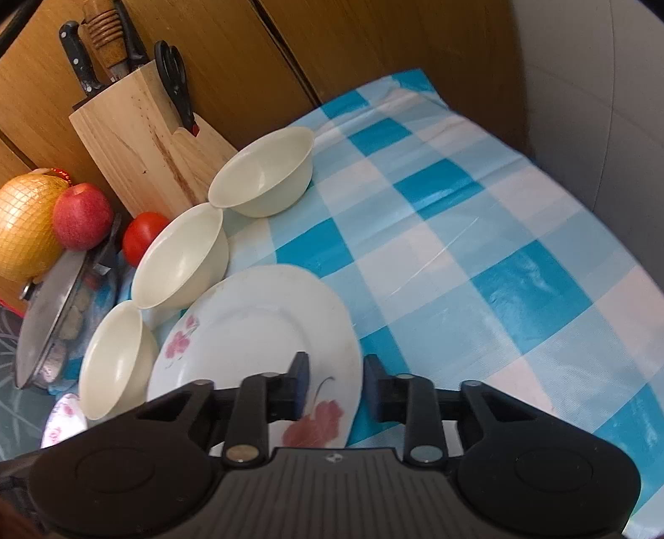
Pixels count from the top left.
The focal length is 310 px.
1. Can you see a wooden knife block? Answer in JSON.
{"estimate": true}
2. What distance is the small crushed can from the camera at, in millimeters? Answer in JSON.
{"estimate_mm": null}
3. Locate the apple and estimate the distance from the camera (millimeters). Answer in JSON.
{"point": [81, 215], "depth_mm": 259}
